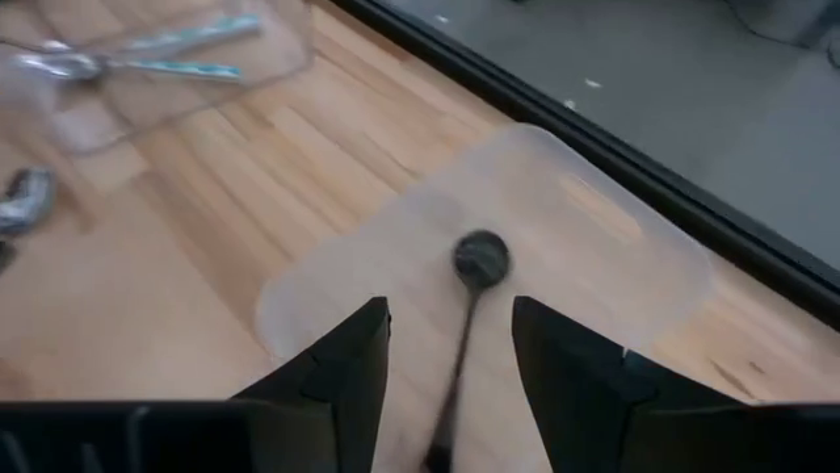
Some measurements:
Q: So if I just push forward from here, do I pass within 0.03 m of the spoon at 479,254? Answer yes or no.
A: no
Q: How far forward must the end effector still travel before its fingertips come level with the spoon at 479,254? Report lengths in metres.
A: Still 0.172 m.
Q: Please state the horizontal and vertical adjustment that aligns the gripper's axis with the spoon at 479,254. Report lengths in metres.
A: Move 0.032 m right and 0.056 m down.
